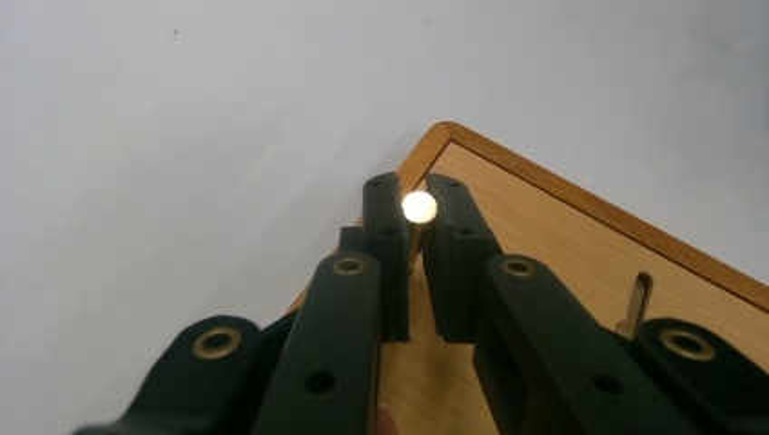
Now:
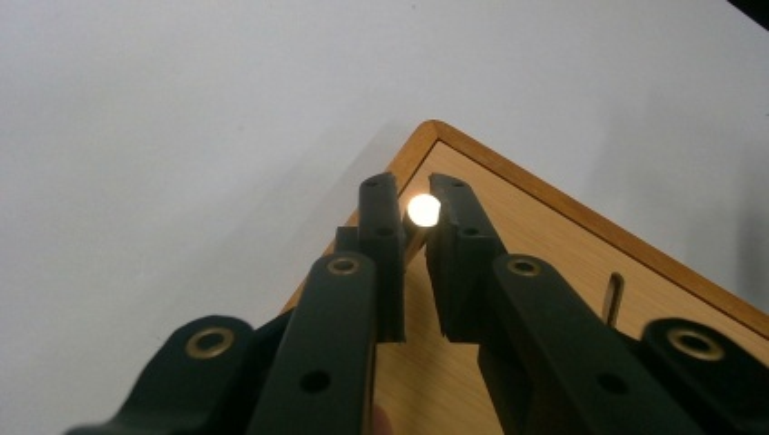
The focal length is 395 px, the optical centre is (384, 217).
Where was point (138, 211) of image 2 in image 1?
[174, 225]
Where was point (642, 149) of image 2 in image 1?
[704, 133]
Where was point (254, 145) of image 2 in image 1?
[276, 163]
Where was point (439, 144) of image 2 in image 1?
[451, 144]
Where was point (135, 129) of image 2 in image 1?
[175, 157]
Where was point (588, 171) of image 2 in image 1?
[634, 161]
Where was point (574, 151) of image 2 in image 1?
[615, 142]
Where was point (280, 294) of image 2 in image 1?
[296, 296]
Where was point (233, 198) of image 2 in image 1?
[255, 210]
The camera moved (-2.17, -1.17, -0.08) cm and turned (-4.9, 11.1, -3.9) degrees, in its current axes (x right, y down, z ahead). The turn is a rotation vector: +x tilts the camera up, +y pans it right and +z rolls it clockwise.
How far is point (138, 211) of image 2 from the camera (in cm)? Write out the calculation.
In image 1: (174, 225)
Lens distortion: small
Without the rotation = (174, 225) rotated by (4.9, -11.1, 3.9) degrees = (63, 171)
Parallax in x = 63 - 138 = -75 px
Pixels from centre = 63 - 384 = -321 px
Depth = (focal length * move right - pixels from centre * move ahead) / parallax = (395 * (-2.17) - (-321) * (-0.08)) / (-75) = (-857.15 - 25.68) / (-75) = -882.83 / (-75) = 11.8 cm
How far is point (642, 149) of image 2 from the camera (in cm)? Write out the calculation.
In image 1: (704, 133)
Lens distortion: small
Without the rotation = (704, 133) rotated by (4.9, -11.1, 3.9) degrees = (603, 127)
Parallax in x = 603 - 642 = -39 px
Pixels from centre = 603 - 384 = 219 px
Depth = (focal length * move right - pixels from centre * move ahead) / parallax = (395 * (-2.17) - 219 * (-0.08)) / (-39) = (-857.15 - (-17.52)) / (-39) = -839.63 / (-39) = 21.5 cm
